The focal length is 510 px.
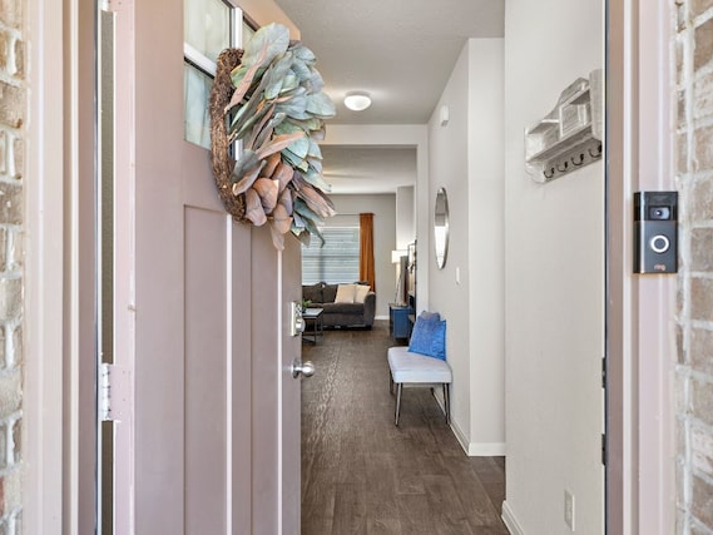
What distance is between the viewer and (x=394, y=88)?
437cm

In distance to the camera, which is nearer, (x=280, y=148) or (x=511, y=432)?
(x=280, y=148)

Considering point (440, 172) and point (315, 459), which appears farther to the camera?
point (440, 172)

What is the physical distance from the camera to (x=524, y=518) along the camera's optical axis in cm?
215

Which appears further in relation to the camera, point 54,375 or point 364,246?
point 364,246

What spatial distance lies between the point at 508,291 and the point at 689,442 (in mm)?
1611

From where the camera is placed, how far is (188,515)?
109 centimetres

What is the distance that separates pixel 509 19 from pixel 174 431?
7.65 feet

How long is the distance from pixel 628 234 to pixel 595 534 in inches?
43.2

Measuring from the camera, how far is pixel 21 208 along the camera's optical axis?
0.76m

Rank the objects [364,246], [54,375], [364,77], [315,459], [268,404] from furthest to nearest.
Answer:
[364,246], [364,77], [315,459], [268,404], [54,375]

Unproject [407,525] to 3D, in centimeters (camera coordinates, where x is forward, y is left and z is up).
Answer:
(238, -24, -121)

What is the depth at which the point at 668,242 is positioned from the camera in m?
0.79

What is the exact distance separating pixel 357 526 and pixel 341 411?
1.83 metres

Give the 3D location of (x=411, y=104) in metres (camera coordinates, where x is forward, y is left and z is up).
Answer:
(4.83, -0.52, 1.55)

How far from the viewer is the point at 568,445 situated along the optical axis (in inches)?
66.0

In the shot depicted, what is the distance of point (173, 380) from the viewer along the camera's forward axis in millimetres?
1015

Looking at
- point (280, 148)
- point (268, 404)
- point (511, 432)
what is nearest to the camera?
point (280, 148)

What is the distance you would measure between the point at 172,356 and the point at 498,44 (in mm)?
3146

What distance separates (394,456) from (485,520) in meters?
0.91

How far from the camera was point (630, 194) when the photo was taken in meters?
0.83

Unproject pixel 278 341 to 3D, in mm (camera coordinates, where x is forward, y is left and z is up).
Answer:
(1582, 240, -229)

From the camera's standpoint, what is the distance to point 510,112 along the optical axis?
2.33 m
